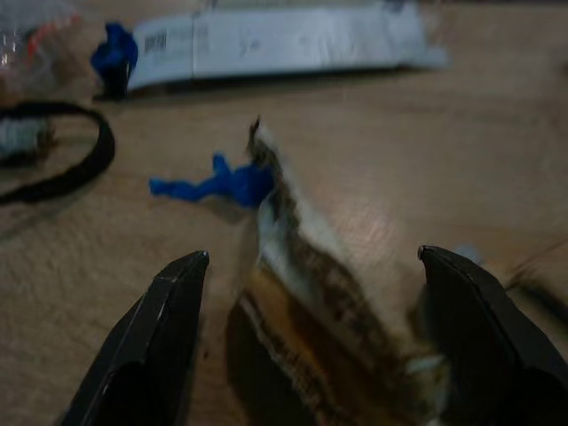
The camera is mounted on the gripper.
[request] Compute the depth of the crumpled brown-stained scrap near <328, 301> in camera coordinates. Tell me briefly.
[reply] Roughly 8.8 centimeters from the viewpoint.
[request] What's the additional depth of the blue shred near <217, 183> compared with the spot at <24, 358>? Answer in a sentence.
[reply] The blue shred near <217, 183> sits 3.6 centimeters further back.
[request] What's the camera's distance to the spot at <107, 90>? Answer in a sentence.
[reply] The camera is 17.8 centimeters from the spot at <107, 90>.
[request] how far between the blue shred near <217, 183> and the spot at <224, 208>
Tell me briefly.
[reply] Approximately 1.0 centimeters.
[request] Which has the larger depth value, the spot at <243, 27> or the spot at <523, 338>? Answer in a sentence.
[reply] The spot at <243, 27> is deeper.
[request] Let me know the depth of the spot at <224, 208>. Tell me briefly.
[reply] About 13.7 centimeters from the camera.
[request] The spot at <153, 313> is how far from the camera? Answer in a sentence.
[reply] The depth is 7.3 centimeters.
